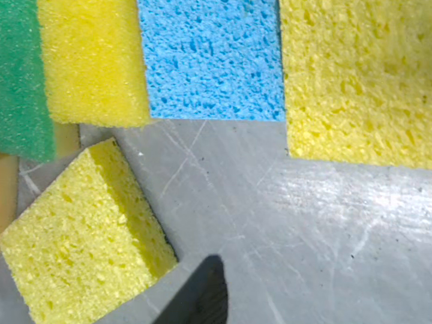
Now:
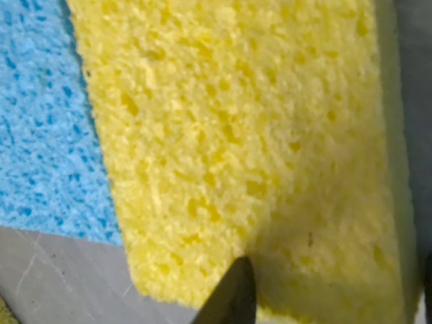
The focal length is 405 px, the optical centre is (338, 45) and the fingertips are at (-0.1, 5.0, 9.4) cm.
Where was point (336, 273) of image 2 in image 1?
out of view
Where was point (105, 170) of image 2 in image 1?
[282, 66]
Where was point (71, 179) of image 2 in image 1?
[253, 76]
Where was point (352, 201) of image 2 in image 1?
out of view
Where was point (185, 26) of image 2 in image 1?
out of view
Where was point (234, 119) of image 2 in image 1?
[380, 24]
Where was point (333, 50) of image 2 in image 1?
out of view
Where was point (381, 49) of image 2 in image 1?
out of view
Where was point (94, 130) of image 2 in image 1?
[279, 39]
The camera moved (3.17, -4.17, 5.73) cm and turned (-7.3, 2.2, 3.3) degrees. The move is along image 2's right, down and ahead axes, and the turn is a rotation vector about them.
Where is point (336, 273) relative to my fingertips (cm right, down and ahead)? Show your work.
Match in image 1: out of view, so can't triangulate
Depth by eye ≈ 8.9 cm
Right of the camera ≈ 0.0 cm
Down from the camera ≈ 4.7 cm
From the fingertips = (right, down, depth) - fingertips = (0.0, 4.7, 8.9) - (-0.1, 5.0, 9.4) = (0.1, -0.3, -0.5) cm
If I closed now, would that point be between the fingertips? yes
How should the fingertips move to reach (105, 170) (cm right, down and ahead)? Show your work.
Match in image 1: (282, 66)
Lens distortion: small
Without the rotation = (282, 66) rotated by (7.3, -2.2, -3.3) degrees = (266, 18)
Shift in x = 266 - 105 = 161 px
Pixels from centre = 266 - 338 = -72 px
Depth = (focal length × move right - pixels from centre × move ahead) / shift = (405 × 3.17 - (-72) × 5.73) / 161 = (1283.85 - (-412.56)) / 161 = 1696.41 / 161 = 10.5 cm
Right of the camera = (x - centre x) × depth / focal length = (105 - 338) × 10.5 / 405 = -6.0 cm
Down from the camera = (y - centre y) × depth / focal length = (170 - 45) × 10.5 / 405 = 3.2 cm
From the fingertips = (right, down, depth) - fingertips = (-6.0, 3.2, 10.5) - (-0.1, 5.0, 9.4) = (-5.9, -1.8, 1.1) cm
If I closed now, would that point be between the fingertips? no
